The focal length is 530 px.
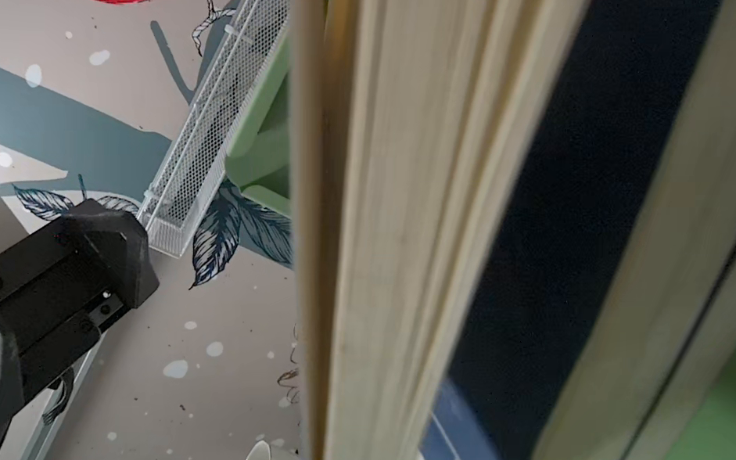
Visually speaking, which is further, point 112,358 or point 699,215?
point 112,358

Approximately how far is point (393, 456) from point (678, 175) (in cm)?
6.8

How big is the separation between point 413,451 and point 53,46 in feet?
2.219

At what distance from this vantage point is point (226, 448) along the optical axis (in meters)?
0.834

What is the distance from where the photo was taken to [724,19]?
8.9 centimetres

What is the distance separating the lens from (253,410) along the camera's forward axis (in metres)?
0.823

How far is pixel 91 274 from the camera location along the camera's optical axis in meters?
0.306

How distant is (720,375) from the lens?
115 millimetres

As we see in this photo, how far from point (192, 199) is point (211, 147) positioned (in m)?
0.066

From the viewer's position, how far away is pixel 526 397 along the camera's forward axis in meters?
0.114

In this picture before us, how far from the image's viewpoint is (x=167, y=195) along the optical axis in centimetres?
63.8

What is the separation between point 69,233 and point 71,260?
16 mm

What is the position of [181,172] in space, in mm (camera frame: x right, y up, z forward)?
(-231, 68, 636)

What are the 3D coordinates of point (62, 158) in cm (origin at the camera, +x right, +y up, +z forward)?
(-38.0, 8.4, 62.9)

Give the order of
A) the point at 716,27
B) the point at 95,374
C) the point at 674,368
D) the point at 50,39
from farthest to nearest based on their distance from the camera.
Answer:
the point at 95,374 > the point at 50,39 > the point at 674,368 > the point at 716,27

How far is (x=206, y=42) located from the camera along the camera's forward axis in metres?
0.628

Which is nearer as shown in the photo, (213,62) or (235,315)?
(213,62)

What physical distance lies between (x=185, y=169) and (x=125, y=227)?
39.1 cm

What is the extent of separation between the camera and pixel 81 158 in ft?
2.082

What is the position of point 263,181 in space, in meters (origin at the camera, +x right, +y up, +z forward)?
(-0.055, 0.024, 0.267)

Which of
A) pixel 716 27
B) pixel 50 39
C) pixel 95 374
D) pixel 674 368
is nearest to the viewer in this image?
pixel 716 27

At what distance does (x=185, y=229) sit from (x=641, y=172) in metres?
0.622

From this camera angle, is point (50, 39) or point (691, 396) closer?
point (691, 396)
